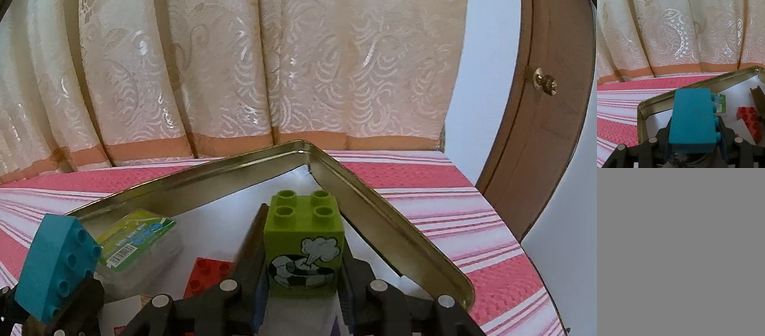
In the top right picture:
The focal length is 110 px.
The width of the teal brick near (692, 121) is 0.04 metres.
